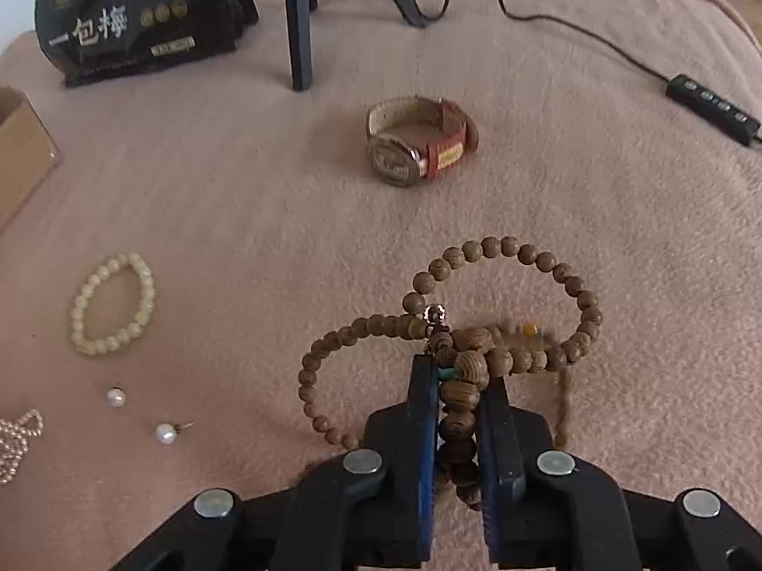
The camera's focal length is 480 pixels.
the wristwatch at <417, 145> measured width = 6 cm
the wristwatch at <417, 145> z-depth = 26 cm
